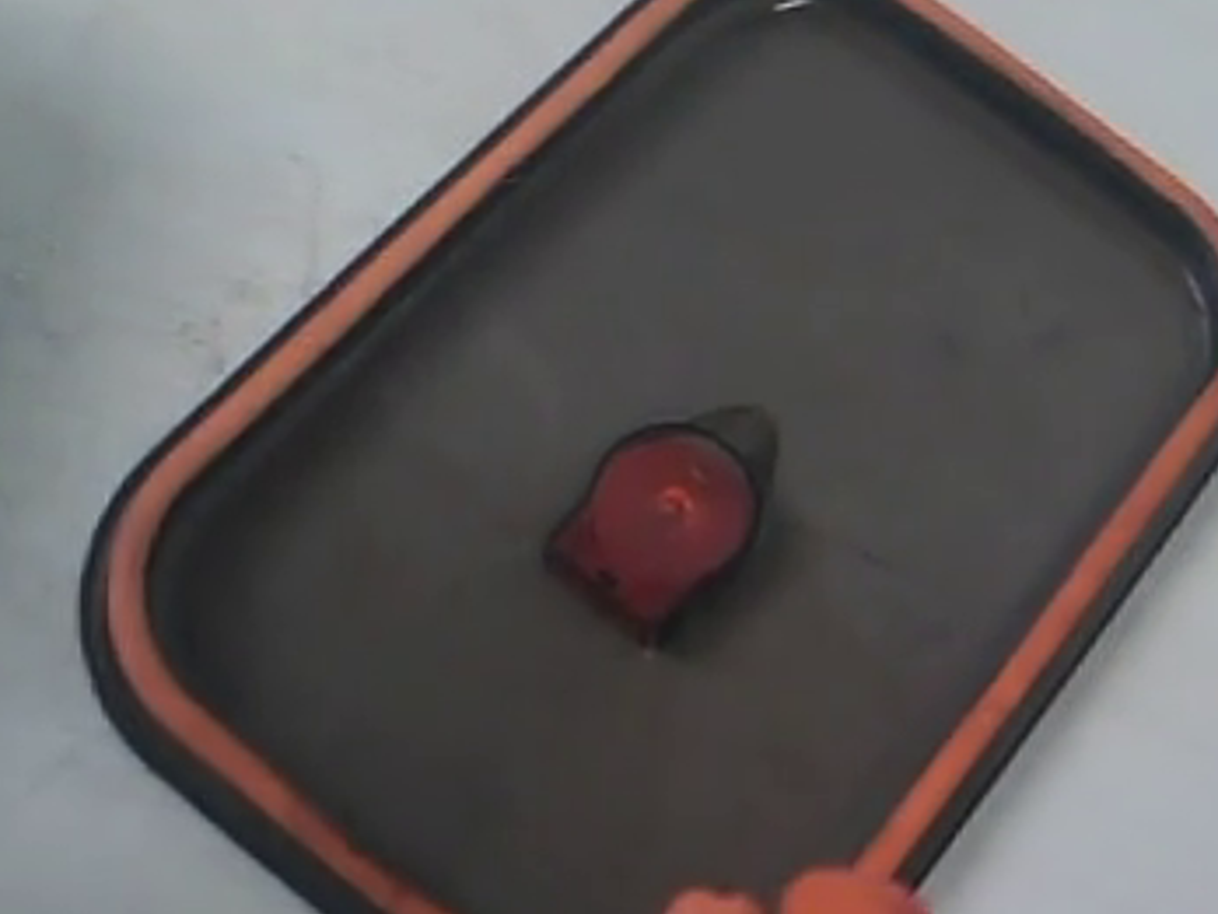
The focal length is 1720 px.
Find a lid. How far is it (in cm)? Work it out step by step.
Location: (463, 418)
Endpoints: (388, 232), (1002, 770)
Apparent span = √((1002 - 388)² + (770 - 232)²) = 816 px
Actual span ≈ 15.8 cm
Depth = focal length × actual span / apparent span = 1720 × 15.8 / 816 = 33.3 cm
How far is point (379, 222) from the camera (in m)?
0.351
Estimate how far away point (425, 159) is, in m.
0.358
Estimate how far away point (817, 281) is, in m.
0.362
